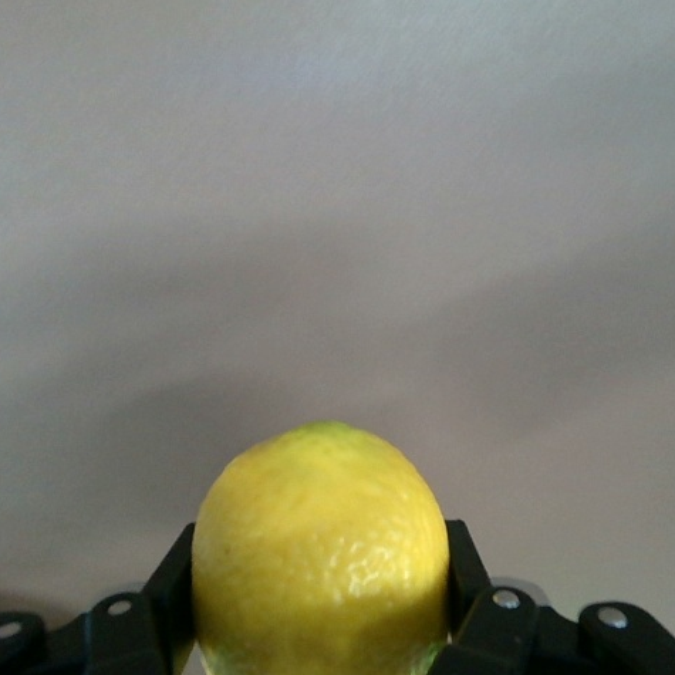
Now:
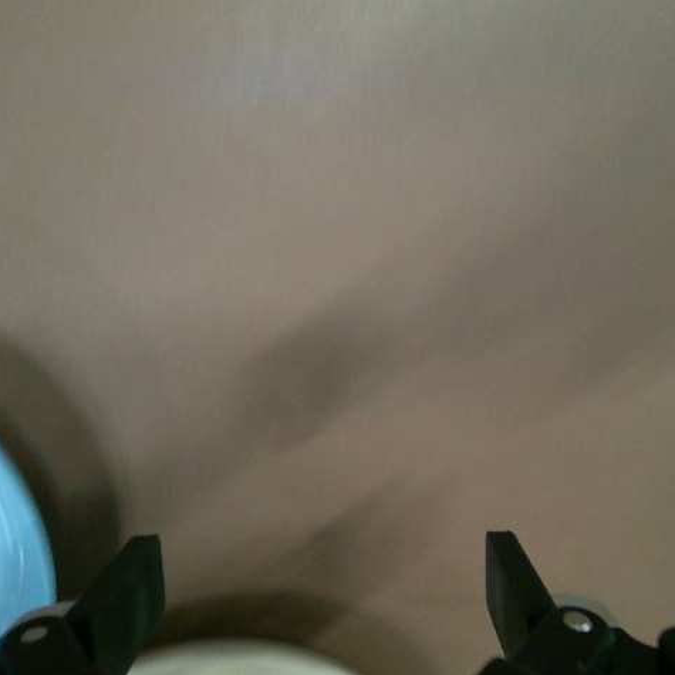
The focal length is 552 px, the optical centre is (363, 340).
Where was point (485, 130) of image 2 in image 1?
[224, 392]
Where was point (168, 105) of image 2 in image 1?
[1, 320]
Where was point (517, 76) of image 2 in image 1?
[256, 366]
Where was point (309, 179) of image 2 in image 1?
[90, 389]
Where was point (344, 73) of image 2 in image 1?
[130, 333]
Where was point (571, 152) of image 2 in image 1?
[286, 421]
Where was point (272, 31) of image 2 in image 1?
[84, 296]
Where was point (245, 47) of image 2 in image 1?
[63, 300]
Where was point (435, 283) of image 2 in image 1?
[167, 473]
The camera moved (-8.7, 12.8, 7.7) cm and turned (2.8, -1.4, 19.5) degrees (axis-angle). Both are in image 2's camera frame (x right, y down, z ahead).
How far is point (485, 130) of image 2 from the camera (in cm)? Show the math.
Same point in image 1: (224, 392)
Lens distortion: small
With the camera's turn undone = (224, 392) rotated by (-2.8, 1.4, -19.5) degrees = (267, 460)
Disparity in y = 460 - 130 = 330 px
Pixels from centre = 460 - 340 = 120 px
Depth = (focal length · move down - pixels from centre · move ahead) / disparity = (552 · 12.8 - 120 · 7.7) / 330 = (7065.6 - 924) / 330 = 6141.6 / 330 = 18.6 cm
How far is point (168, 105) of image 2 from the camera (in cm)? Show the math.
Same point in image 1: (1, 320)
Lens distortion: small
With the camera's turn undone = (1, 320) rotated by (-2.8, 1.4, -19.5) degrees = (36, 465)
Disparity in y = 465 - 105 = 360 px
Pixels from centre = 465 - 340 = 125 px
Depth = (focal length · move down - pixels from centre · move ahead) / disparity = (552 · 12.8 - 125 · 7.7) / 360 = (7065.6 - 962.5) / 360 = 6103.1 / 360 = 17.0 cm
